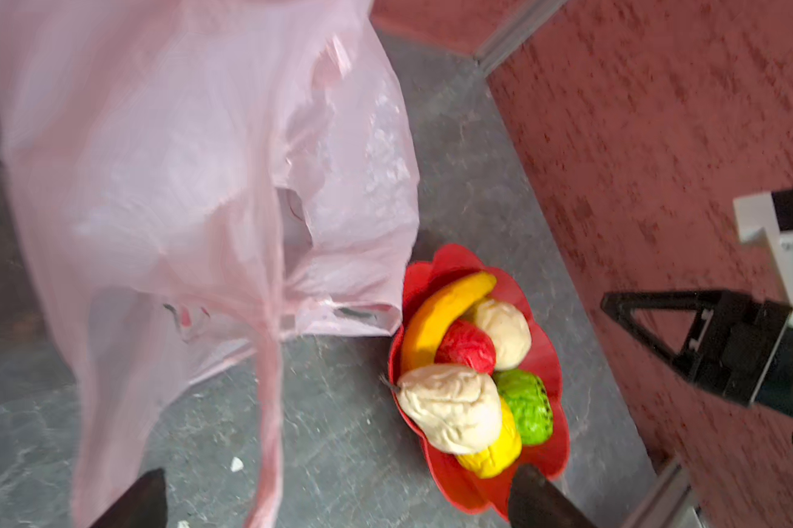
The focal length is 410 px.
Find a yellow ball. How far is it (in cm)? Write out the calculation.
Location: (486, 462)
Edge pixels: (474, 473), (514, 421)
Span in pixels = sqrt((514 - 474)^2 + (473 - 421)^2) = 66 px
True span ≈ 5.8 cm
Depth = focal length * true span / span in pixels = 410 * 5.8 / 66 = 36.0 cm
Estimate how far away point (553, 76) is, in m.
0.736
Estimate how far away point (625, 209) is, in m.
0.672
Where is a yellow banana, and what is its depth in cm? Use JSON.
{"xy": [454, 298], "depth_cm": 41.7}
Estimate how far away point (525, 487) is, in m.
0.088
